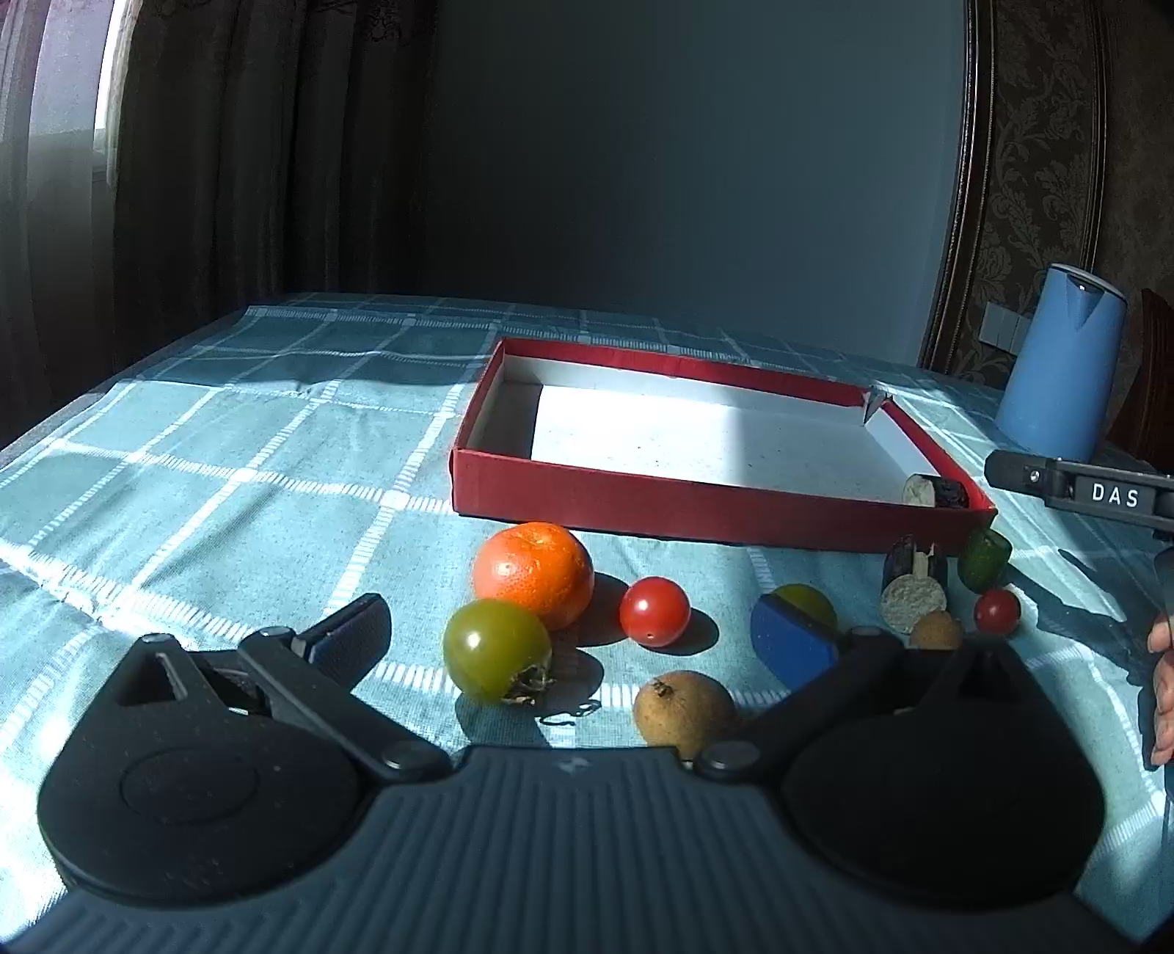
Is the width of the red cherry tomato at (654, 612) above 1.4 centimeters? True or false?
True
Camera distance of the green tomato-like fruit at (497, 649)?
About 15.3 centimeters from the camera.
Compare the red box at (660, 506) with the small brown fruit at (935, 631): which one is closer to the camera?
Looks like the small brown fruit.
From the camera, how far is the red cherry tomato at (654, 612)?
18.9 centimeters.
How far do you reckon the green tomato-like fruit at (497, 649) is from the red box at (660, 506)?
Roughly 11.8 centimeters.
